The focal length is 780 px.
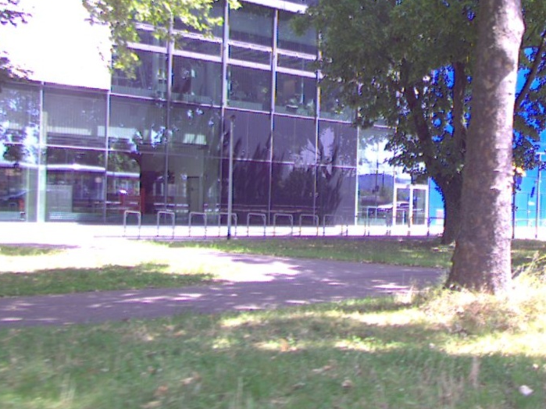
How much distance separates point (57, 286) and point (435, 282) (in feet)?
24.6

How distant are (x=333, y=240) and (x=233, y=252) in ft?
23.7

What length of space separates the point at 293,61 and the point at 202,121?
604 centimetres

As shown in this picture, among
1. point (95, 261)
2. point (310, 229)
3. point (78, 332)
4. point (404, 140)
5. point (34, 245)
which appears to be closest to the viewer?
point (78, 332)

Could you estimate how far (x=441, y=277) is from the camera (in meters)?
9.05

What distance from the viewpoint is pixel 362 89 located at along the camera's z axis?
28.0 meters

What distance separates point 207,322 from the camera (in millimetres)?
8215

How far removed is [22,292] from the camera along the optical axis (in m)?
13.1

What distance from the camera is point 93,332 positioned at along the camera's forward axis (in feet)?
24.6

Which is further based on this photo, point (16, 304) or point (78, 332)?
point (16, 304)

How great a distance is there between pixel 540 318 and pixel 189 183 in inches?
1541

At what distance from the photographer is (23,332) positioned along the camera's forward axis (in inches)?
316

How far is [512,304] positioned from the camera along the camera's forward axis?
7.99m

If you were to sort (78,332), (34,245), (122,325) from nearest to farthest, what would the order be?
(78,332) → (122,325) → (34,245)

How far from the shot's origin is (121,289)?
13677 mm

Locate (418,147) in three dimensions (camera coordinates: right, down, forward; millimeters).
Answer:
(5258, -1964, 27500)

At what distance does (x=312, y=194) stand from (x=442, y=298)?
29.8m

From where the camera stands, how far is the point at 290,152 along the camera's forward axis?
3753 centimetres

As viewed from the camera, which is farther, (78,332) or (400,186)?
(400,186)

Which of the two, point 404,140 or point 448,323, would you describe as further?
point 404,140

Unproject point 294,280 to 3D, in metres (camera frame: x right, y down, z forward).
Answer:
(0.45, 1.43, 15.14)

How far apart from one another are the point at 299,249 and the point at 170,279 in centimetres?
952

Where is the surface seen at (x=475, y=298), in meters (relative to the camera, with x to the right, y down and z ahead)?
(2.19, 0.97, 8.15)
